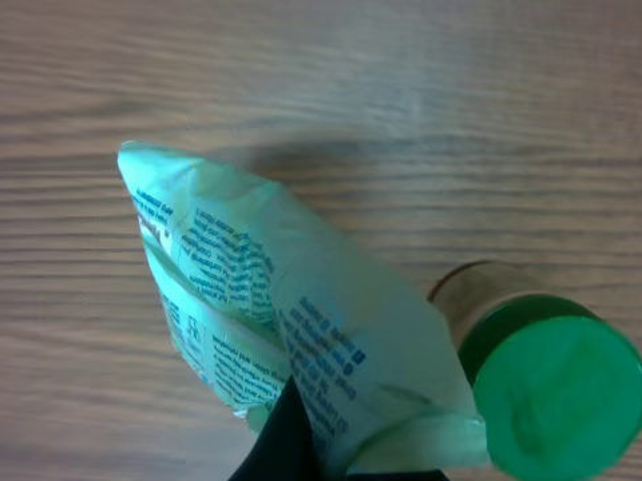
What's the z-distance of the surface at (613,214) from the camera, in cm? 21.3 cm.
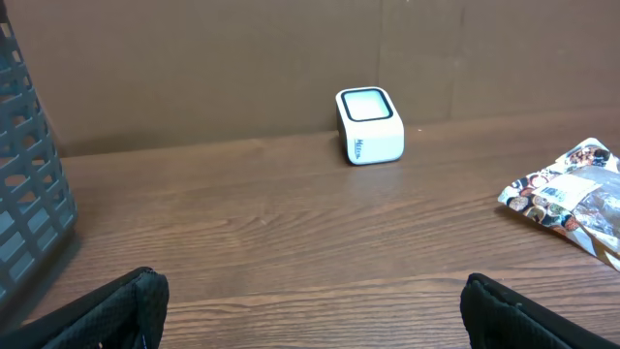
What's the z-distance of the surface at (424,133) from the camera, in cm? 57.8 cm.
